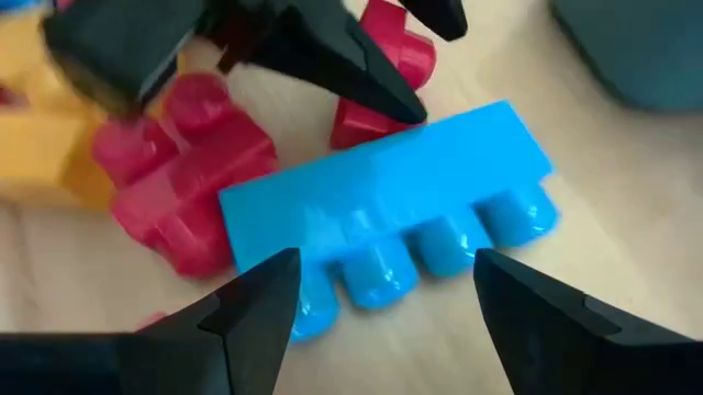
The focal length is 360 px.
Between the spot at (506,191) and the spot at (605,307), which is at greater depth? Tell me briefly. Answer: The spot at (506,191), it's more distant.
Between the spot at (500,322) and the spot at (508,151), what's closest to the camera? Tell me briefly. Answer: Pretty sure it's the spot at (500,322).
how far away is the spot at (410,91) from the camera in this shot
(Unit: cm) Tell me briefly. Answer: That's 14.3 cm.
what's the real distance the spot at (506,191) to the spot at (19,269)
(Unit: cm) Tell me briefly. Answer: Just about 20.4 cm.
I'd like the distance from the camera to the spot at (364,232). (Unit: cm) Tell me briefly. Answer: The spot at (364,232) sits about 13.3 cm away.
